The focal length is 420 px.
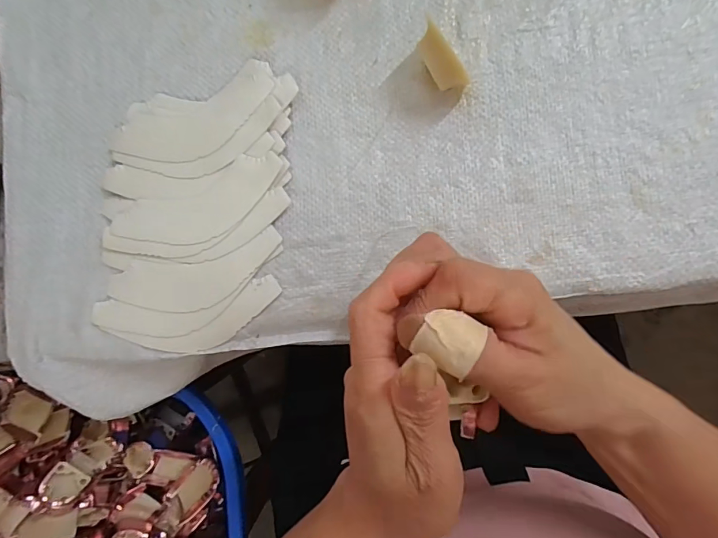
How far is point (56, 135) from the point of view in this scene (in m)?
0.29

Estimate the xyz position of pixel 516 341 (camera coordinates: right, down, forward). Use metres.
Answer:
(0.064, 0.029, 0.172)

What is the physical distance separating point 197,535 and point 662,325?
3.257ft

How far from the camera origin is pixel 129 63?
0.983ft

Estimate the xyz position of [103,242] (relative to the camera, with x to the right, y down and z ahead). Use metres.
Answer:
(-0.169, -0.017, 0.281)

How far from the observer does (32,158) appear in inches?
11.55

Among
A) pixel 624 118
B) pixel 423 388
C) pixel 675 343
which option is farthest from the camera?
pixel 675 343

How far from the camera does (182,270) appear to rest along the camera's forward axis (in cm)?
27.5

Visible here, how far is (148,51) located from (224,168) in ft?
0.36

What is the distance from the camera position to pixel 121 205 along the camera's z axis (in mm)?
285

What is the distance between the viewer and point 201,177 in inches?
11.01

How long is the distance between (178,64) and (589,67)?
0.908 ft

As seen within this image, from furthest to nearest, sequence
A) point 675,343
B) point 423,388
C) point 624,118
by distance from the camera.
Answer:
point 675,343 > point 624,118 > point 423,388

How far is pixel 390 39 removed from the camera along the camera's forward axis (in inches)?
11.19

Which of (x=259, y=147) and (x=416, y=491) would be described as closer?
(x=416, y=491)

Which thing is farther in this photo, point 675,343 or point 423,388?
point 675,343

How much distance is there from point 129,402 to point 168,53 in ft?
0.82

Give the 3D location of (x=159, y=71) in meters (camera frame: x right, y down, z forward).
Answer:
(-0.140, -0.138, 0.297)

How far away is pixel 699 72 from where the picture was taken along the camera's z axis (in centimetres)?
26.7

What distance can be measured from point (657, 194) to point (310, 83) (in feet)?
0.76

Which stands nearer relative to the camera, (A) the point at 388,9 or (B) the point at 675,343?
(A) the point at 388,9

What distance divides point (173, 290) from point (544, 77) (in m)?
0.28

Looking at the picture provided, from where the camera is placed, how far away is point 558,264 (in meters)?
0.26
